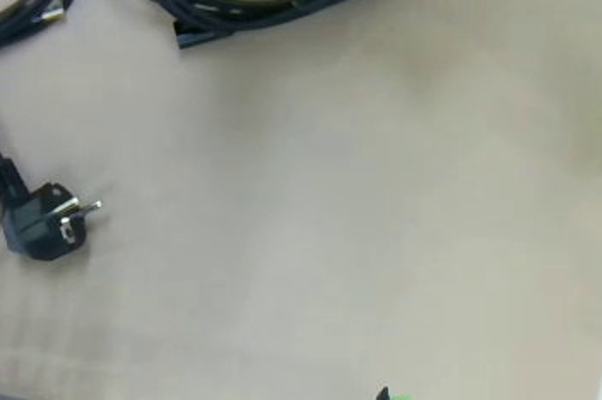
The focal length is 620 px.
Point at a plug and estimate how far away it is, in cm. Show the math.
Pixel: (43, 217)
Opposite edges: (18, 252), (50, 184)
Size in the image = sqrt((50 - 18)^2 + (252 - 184)^2) = 75 px
Actual size ≈ 3.9 cm
Depth = focal length * actual size / size in the image = 620 * 3.9 / 75 = 32.2 cm
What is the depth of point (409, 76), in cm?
31.5
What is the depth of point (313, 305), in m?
0.32
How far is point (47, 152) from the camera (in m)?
0.33
